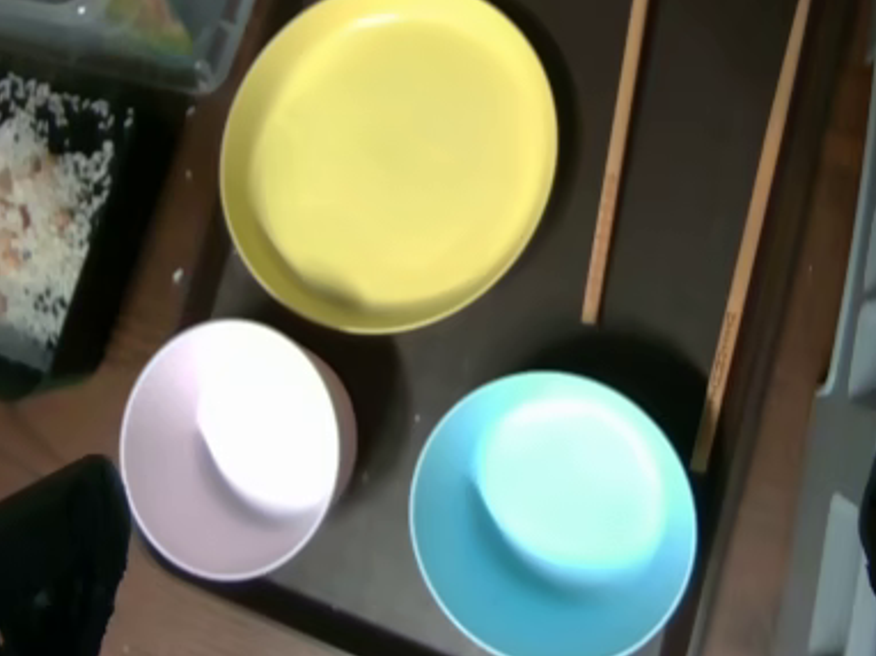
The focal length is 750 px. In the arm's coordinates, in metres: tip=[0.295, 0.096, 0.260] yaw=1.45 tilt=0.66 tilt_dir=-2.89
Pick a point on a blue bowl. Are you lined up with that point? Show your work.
Blue bowl: at (553, 510)
Going straight down, the gripper lands at: (628, 421)
Error right in the picture ≈ -0.038 m
Error up in the picture ≈ -0.043 m
Picture right, in the arm's axes = (cos(yaw), sin(yaw)) = (cos(1.45), sin(1.45)) = (0.121, 0.993)
Picture up, in the arm's axes = (-sin(yaw), cos(yaw)) = (-0.993, 0.121)
Move = error right × picture right + error up × picture up = -0.038 × (0.121, 0.993) + (-0.043) × (-0.993, 0.121) = (0.038, -0.043) m
Goal = tip + move = (0.295, 0.096) + (0.038, -0.043) = (0.333, 0.053) m
Length of the move = √(0.038² + (-0.043)²) = 0.057 m
Lined up (within 0.02 m)? 0.057 ≥ 0.02, so no
